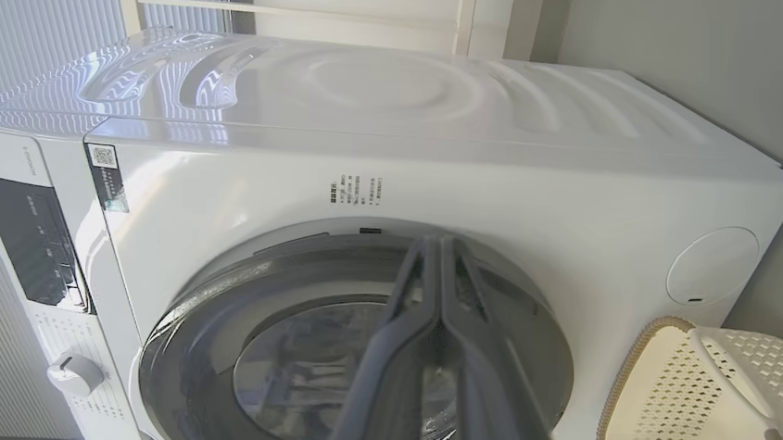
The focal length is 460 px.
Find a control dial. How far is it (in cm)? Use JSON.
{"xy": [74, 374], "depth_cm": 47.1}
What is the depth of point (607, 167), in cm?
42.1
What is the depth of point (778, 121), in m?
0.495
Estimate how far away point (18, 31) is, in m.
1.173
